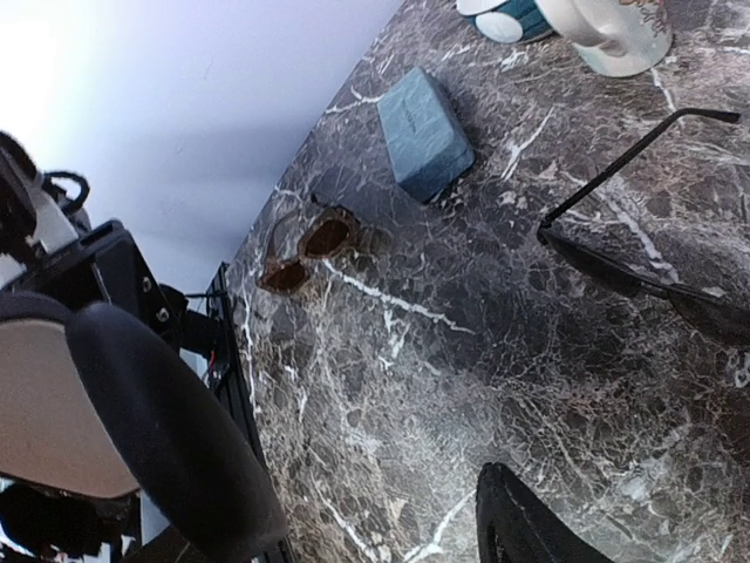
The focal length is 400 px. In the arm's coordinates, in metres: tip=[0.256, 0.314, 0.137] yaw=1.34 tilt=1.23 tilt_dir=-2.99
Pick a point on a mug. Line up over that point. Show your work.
Mug: at (609, 29)
Spot straight below the gripper: (557, 489)
Error right in the image ≈ 0.138 m
Error up in the image ≈ 0.220 m
Image right, in the arm's axes = (cos(yaw), sin(yaw)) = (cos(1.34), sin(1.34)) = (0.229, 0.973)
Image up, in the arm's axes = (-sin(yaw), cos(yaw)) = (-0.973, 0.229)
Move = error right × image right + error up × image up = 0.138 × (0.229, 0.973) + 0.220 × (-0.973, 0.229) = (-0.182, 0.185) m
Target = tip + move = (0.256, 0.314) + (-0.182, 0.185) = (0.074, 0.499) m
Distance to move = √((-0.182)² + 0.185²) = 0.260 m
Already lined up (within 0.02 m)? 0.260 ≥ 0.02, so no
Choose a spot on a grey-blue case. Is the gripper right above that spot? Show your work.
Grey-blue case: at (424, 130)
Spot straight below the gripper: (557, 489)
Error right in the image ≈ -0.025 m
Error up in the image ≈ 0.277 m
Image right, in the arm's axes = (cos(yaw), sin(yaw)) = (cos(1.34), sin(1.34)) = (0.229, 0.973)
Image up, in the arm's axes = (-sin(yaw), cos(yaw)) = (-0.973, 0.229)
Move = error right × image right + error up × image up = -0.025 × (0.229, 0.973) + 0.277 × (-0.973, 0.229) = (-0.275, 0.039) m
Target = tip + move = (0.256, 0.314) + (-0.275, 0.039) = (-0.019, 0.353) m
Distance to move = √((-0.275)² + 0.039²) = 0.278 m
Lined up (within 0.02 m)? 0.278 ≥ 0.02, so no
